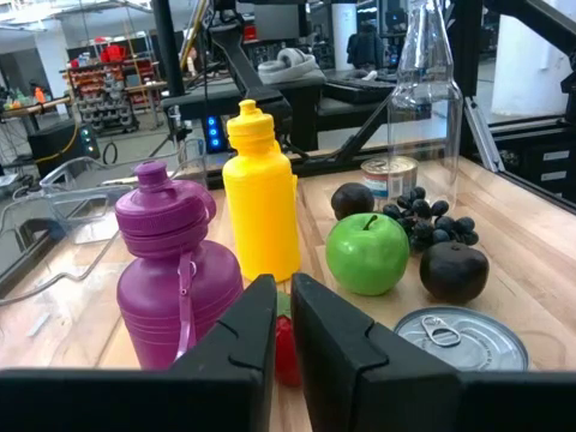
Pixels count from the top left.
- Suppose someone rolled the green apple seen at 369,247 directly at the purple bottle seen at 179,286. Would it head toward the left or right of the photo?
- Left
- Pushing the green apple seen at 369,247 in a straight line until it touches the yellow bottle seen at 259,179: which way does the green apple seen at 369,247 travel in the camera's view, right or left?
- Left
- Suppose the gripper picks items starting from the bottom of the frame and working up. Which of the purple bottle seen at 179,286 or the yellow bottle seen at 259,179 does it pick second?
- The yellow bottle
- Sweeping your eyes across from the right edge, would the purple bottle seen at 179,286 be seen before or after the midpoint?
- After
